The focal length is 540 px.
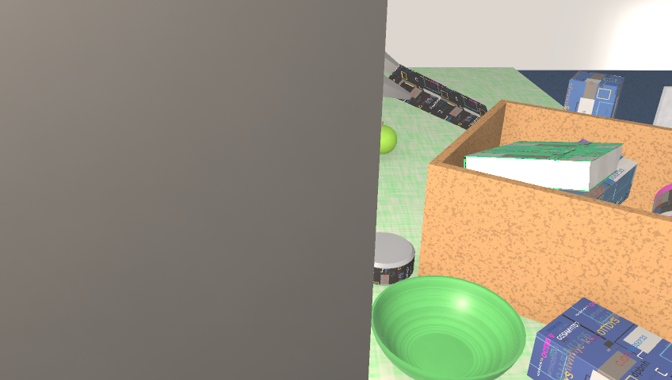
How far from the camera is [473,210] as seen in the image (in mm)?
633

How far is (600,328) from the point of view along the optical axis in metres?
0.55

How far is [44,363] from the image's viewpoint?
28.1 cm

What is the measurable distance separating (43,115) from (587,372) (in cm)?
50.2

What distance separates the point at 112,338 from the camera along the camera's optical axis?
27.8cm

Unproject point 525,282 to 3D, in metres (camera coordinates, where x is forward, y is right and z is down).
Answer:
(0.634, 0.223, 0.109)

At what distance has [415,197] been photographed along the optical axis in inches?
36.50

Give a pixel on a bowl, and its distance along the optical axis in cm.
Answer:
(447, 329), 62.4 cm

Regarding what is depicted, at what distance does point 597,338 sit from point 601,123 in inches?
14.95

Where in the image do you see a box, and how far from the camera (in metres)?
(438, 98), 0.946 metres

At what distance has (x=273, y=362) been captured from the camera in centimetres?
29.6

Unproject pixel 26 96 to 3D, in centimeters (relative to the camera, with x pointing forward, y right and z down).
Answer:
(21.8, -12.5, -3.8)

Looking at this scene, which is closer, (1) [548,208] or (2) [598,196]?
(1) [548,208]

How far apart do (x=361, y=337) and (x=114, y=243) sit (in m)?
0.14

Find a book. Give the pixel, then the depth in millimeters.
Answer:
(550,163), 605 millimeters

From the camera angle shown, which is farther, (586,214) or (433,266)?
(433,266)

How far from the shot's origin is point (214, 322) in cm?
27.9

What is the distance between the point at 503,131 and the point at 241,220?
0.71 m

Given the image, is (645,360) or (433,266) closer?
(645,360)

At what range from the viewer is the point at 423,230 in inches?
26.86

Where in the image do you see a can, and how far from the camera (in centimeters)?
(392, 259), 69.9 centimeters
